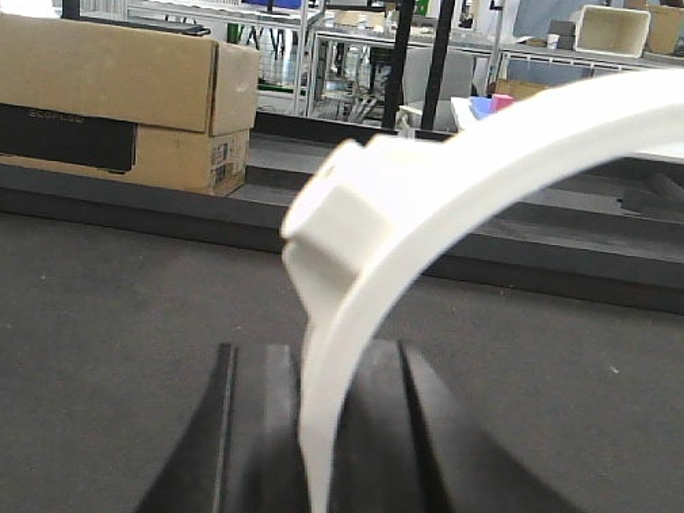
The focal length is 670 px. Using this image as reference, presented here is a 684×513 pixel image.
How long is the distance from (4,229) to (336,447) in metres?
0.979

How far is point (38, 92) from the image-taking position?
36.70 inches

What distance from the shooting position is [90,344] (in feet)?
2.354

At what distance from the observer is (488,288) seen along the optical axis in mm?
942

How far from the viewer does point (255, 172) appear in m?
1.181

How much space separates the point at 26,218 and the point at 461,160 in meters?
1.017

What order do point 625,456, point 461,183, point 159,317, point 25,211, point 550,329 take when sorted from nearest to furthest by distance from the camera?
1. point 461,183
2. point 625,456
3. point 159,317
4. point 550,329
5. point 25,211

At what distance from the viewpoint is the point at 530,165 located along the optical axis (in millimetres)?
83

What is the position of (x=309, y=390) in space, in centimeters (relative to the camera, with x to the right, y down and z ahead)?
(-0.4, 1.8, 8.9)

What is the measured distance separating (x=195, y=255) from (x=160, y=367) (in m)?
0.265

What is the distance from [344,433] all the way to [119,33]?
3.018 feet

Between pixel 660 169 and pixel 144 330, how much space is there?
4.905ft

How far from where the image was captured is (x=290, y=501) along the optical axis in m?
0.079

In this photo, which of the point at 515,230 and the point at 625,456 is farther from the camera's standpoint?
the point at 515,230

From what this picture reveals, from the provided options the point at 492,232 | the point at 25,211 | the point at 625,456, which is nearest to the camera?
the point at 625,456

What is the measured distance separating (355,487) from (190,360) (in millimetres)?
656

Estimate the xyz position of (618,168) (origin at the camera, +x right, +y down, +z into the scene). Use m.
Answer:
(0.701, -0.226, 1.736)

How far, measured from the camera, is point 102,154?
3.145 feet

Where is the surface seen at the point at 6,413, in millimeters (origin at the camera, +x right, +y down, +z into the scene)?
(-303, 142, 610)

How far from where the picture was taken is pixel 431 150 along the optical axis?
0.093 meters

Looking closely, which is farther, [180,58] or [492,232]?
[492,232]

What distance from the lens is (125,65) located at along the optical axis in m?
0.909

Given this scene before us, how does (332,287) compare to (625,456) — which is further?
(625,456)
